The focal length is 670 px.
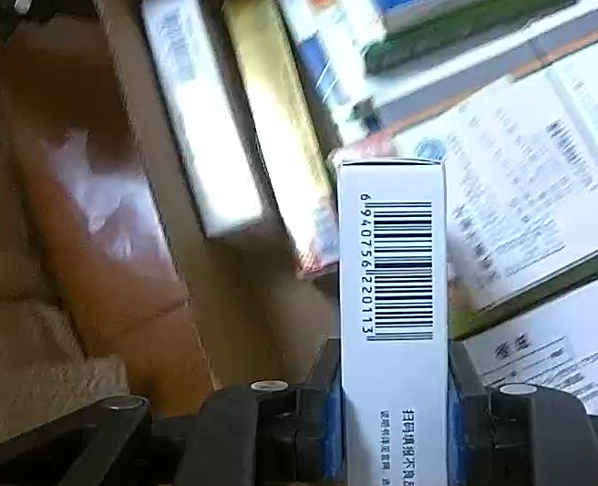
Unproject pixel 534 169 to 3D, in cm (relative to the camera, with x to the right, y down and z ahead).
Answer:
(7.1, -2.2, 19.7)

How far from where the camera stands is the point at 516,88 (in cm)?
19.9

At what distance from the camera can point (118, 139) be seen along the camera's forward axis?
1.037ft

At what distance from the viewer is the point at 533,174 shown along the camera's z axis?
0.197 m

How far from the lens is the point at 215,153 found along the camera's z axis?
0.810 ft

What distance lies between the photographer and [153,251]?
30.8 centimetres

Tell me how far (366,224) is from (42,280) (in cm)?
24.1

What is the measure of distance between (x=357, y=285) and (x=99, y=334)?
22.5 cm

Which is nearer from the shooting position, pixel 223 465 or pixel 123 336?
pixel 223 465

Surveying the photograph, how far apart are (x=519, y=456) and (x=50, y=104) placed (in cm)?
30.1

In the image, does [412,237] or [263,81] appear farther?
[263,81]

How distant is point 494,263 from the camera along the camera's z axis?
0.199m

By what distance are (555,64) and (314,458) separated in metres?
0.156

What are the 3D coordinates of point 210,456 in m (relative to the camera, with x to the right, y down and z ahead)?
(-0.011, 0.025, 0.076)

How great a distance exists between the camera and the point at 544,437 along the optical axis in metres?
0.077

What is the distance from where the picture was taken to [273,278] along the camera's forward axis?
291 millimetres

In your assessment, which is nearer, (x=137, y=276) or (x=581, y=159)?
(x=581, y=159)

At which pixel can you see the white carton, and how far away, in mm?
[396, 305], 111 mm
